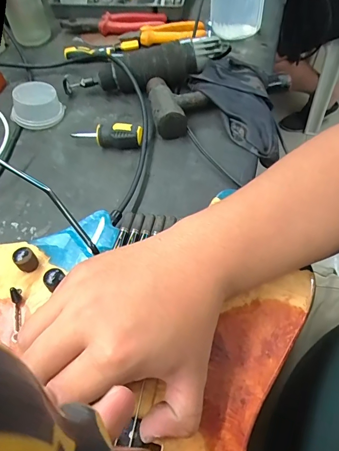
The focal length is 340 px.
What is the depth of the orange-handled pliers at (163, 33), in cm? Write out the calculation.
Edge pixels: (120, 41), (204, 25)
True size across the view ≈ 15.7 cm
Size in the image = √((204 − 120)² + (41 − 25)²) = 86 px
Depth = focal length × true size ÷ size in the image = 340 × 15.7 ÷ 86 = 62.1 cm
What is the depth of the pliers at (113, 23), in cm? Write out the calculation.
Edge pixels: (61, 26), (167, 20)
True size across the view ≈ 20.6 cm
Size in the image = √((167 − 61)² + (26 − 20)²) = 106 px
Depth = focal length × true size ÷ size in the image = 340 × 20.6 ÷ 106 = 66.1 cm
